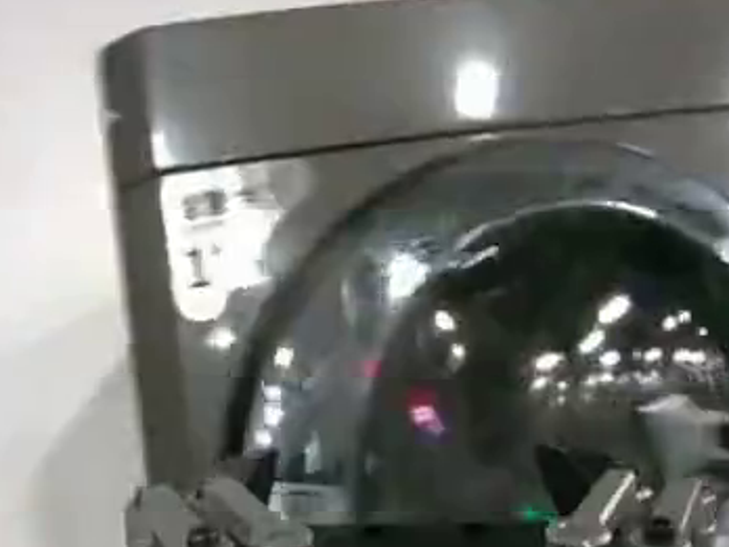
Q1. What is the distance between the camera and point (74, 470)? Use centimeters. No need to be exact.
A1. 116 centimeters

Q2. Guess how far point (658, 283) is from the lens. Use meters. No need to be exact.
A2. 0.59 meters

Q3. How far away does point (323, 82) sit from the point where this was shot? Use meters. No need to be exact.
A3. 0.59 meters

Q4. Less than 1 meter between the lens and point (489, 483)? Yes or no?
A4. yes

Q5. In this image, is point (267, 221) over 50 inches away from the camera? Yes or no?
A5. no

